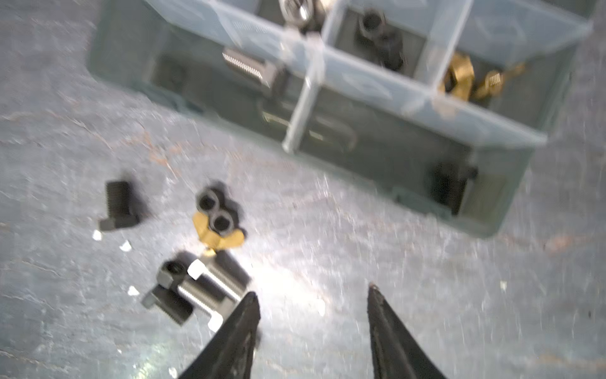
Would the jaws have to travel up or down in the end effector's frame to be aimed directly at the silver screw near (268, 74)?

up

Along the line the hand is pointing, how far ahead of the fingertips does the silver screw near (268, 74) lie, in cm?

12 centimetres

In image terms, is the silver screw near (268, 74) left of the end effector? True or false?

true

